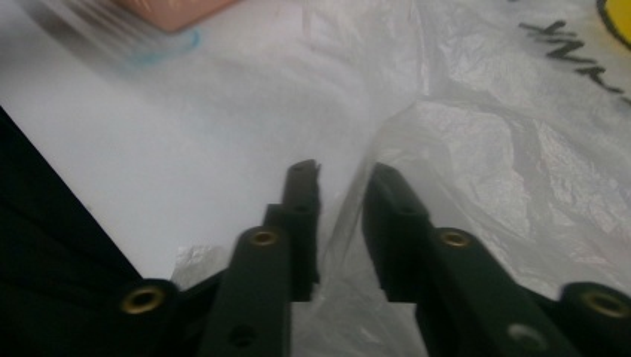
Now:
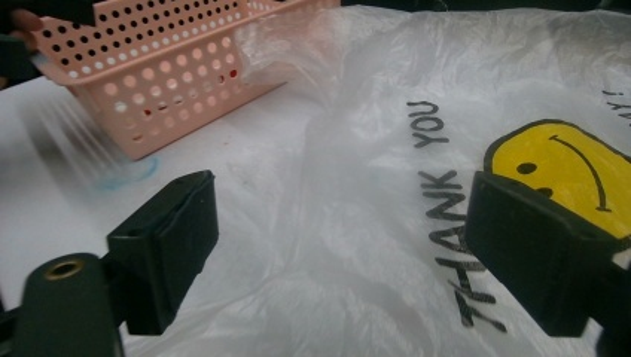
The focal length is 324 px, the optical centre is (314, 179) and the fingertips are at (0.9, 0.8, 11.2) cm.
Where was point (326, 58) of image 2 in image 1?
out of view
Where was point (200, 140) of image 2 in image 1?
[244, 11]
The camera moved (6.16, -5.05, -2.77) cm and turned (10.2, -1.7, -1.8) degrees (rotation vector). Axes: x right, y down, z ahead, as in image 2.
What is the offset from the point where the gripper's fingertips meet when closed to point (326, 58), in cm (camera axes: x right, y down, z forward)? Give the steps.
Same point in image 1: out of view, so can't triangulate
Depth by eye ~ 33.6 cm
Right of the camera = (x - centre x) * depth / focal length = (326 - 314) * 33.6 / 324 = 1.2 cm
Down from the camera = (y - centre y) * depth / focal length = (58 - 179) * 33.6 / 324 = -12.5 cm
Offset = (right, down, depth) - fingertips = (1.2, -12.5, 33.6) - (0.9, 0.8, 11.2) = (0.3, -13.3, 22.4) cm
Is that point where the fingertips would close? no
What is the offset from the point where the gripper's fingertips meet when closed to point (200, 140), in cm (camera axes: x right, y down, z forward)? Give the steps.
Same point in image 1: (244, 11)
Lens distortion: small
Without the rotation = (244, 11) rotated by (-10.2, 1.7, 1.8) degrees = (263, 78)
Parallax in x = 263 - 200 = 63 px
Pixels from centre = 263 - 314 = -51 px
Depth = (focal length * move right - pixels from centre * move ahead) / parallax = (324 * 6.16 - (-51) * (-2.77)) / 63 = (1995.84 - 141.27) / 63 = 1854.57 / 63 = 29.4 cm
Right of the camera = (x - centre x) * depth / focal length = (200 - 314) * 29.4 / 324 = -10.3 cm
Down from the camera = (y - centre y) * depth / focal length = (140 - 179) * 29.4 / 324 = -3.5 cm
Offset = (right, down, depth) - fingertips = (-10.3, -3.5, 29.4) - (0.9, 0.8, 11.2) = (-11.2, -4.3, 18.2) cm
Is that point where the fingertips would close? no
